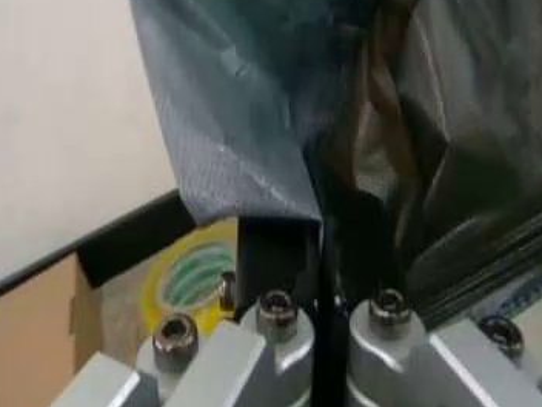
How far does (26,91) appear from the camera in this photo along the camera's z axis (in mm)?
599

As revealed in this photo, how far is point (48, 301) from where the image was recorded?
618mm

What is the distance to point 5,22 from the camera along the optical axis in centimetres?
56.6

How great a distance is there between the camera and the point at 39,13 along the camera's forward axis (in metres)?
0.574

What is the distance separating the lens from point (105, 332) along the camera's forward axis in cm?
65.0

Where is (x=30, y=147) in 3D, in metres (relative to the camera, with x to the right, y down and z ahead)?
(-0.305, -0.053, 0.622)

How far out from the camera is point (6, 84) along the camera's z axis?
589mm

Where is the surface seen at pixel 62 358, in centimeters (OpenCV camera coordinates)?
(-22.8, 12.7, 54.4)

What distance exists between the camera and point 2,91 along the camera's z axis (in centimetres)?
59.0

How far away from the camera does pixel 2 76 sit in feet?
1.916
